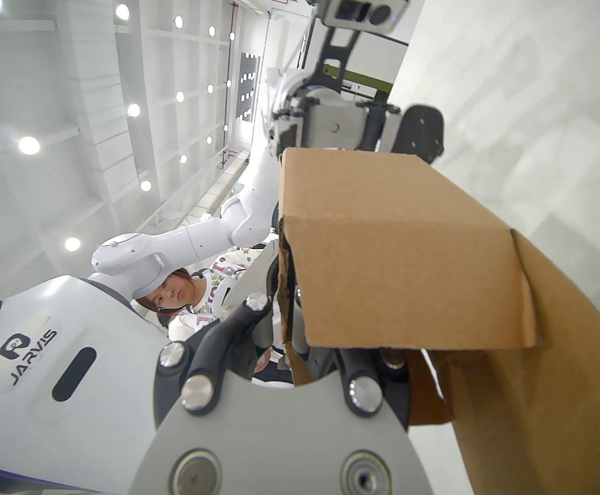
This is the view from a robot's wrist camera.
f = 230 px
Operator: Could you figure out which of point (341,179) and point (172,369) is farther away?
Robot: I'd go with point (341,179).
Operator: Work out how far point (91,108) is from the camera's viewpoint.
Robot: Roughly 337.9 cm from the viewpoint.
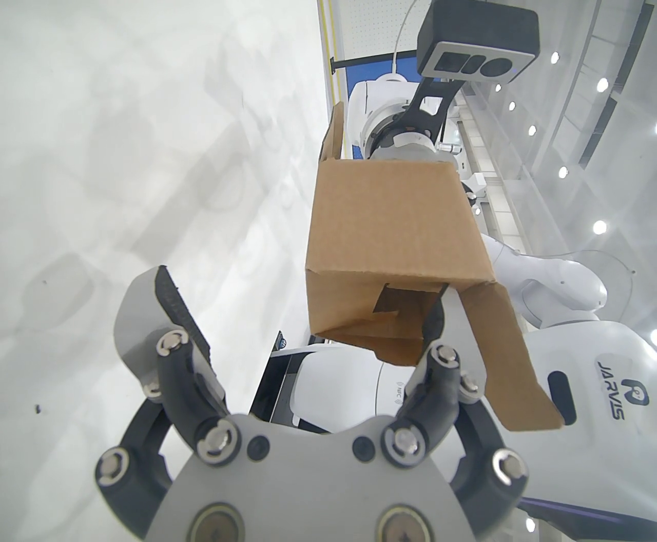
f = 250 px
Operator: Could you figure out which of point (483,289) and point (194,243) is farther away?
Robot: I'd go with point (194,243).
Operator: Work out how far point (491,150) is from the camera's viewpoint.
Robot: Roughly 530.1 cm from the viewpoint.
